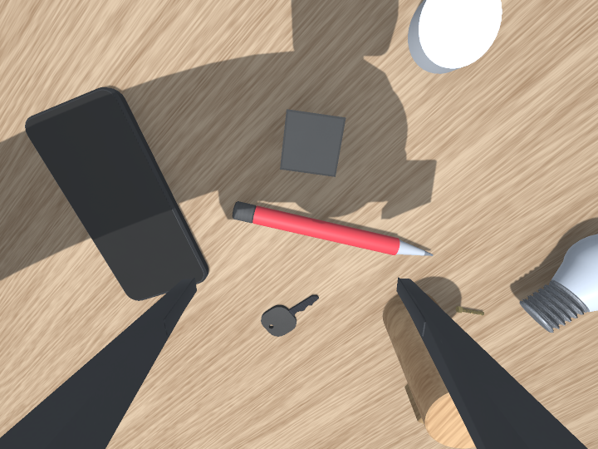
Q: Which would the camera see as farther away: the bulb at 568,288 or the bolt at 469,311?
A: bolt
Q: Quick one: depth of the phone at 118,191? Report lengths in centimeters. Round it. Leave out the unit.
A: 19
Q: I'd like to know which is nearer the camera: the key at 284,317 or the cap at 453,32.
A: cap
